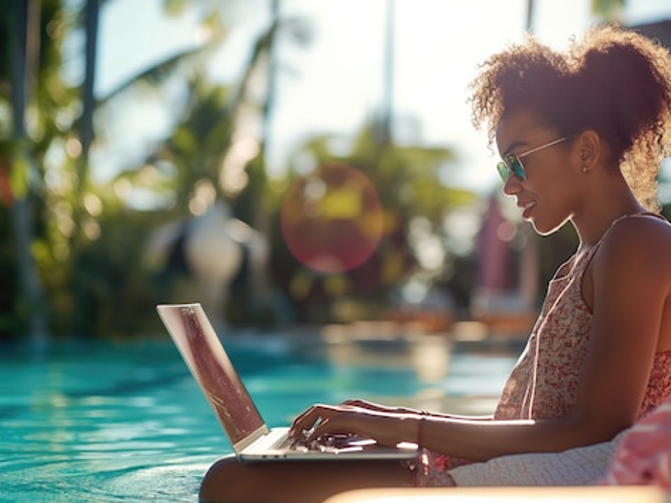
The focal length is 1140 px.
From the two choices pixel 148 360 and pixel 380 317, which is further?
pixel 380 317

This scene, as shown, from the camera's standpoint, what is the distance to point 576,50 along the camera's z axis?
89.4 inches

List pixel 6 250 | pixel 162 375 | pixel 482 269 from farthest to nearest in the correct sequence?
pixel 482 269
pixel 6 250
pixel 162 375

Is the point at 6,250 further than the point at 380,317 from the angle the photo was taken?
No

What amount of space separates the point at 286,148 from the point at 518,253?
20.0ft

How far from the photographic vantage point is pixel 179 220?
20795 millimetres

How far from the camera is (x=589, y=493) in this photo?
4.31 ft

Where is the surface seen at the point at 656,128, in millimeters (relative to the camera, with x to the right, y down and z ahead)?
(646, -248, 2291)

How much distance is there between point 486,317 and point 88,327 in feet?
19.6

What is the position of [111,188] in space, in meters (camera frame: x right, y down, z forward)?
(-4.05, -1.15, 20.81)

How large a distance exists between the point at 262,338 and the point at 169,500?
12130 mm

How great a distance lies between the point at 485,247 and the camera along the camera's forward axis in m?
20.4

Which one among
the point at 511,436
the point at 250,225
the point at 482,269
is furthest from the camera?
the point at 250,225

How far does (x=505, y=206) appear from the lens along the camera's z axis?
2607cm

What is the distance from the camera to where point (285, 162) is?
26927mm

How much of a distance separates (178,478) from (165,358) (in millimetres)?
8739

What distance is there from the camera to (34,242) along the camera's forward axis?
1669 centimetres

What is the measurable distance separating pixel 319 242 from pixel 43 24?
9.49m

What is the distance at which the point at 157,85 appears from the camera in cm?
1704

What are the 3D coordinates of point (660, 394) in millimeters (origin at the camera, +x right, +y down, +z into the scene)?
(654, 288, 2289)

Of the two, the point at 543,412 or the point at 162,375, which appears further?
the point at 162,375

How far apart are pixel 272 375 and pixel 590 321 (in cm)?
838

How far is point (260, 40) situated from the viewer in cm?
1950
